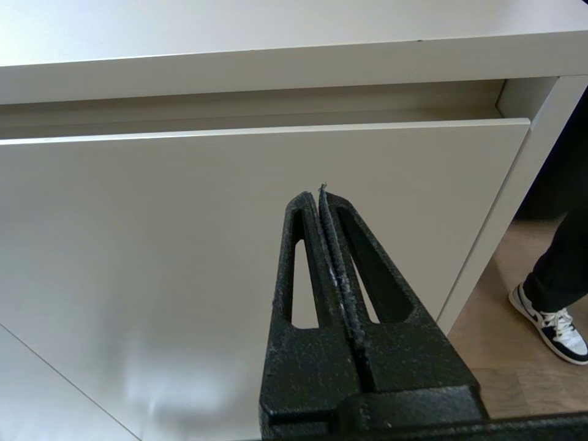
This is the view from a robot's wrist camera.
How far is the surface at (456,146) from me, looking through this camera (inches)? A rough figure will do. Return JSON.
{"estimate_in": 10}
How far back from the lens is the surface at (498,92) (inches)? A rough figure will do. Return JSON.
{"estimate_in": 10}
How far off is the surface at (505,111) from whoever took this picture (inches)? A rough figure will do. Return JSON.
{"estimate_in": 11}
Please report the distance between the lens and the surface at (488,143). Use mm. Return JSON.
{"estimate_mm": 260}
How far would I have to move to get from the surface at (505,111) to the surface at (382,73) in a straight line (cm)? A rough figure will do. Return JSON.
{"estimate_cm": 10}
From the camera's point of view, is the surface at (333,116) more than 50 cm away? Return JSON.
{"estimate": false}
